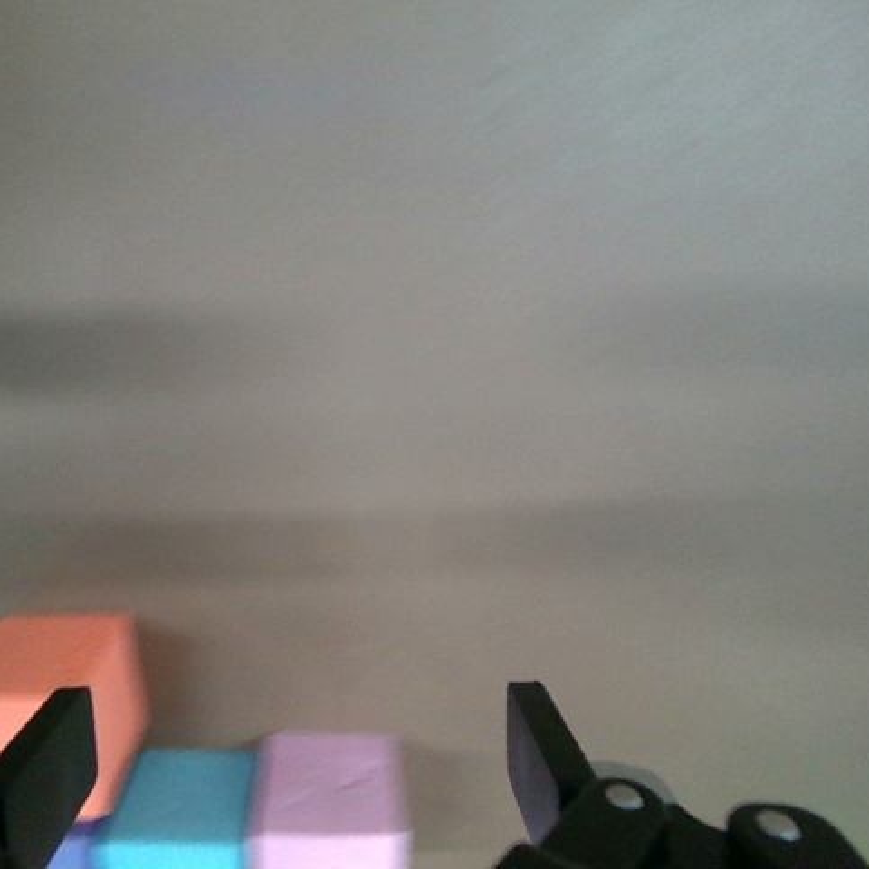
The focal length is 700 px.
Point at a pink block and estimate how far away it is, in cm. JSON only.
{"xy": [332, 788], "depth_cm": 30.9}
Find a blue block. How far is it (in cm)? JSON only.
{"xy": [183, 810], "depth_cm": 31.2}
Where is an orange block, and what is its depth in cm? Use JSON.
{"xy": [29, 656], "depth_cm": 29.7}
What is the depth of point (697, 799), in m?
0.353
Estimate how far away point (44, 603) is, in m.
0.322
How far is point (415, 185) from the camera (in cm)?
26.4
